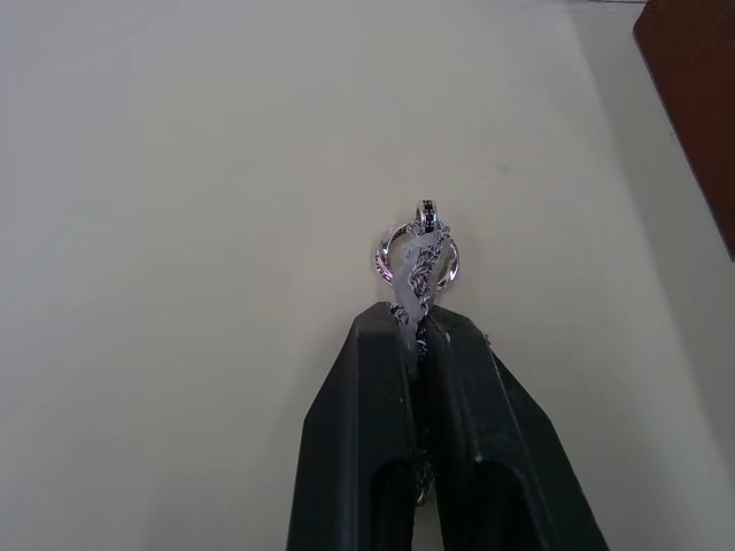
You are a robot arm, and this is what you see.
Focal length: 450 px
Checking pixel (474, 359) against pixel (372, 309), the farther from the camera turns out to be pixel (372, 309).
The depth of pixel (442, 499) is 71 mm.
Pixel (442, 499) and pixel (633, 359) sit about 64 mm from each other.
In camera coordinates, pixel (633, 359) has a depth of 106 mm.
The real-world distance between pixel (337, 370) and pixel (695, 413) is approximately 84 mm.
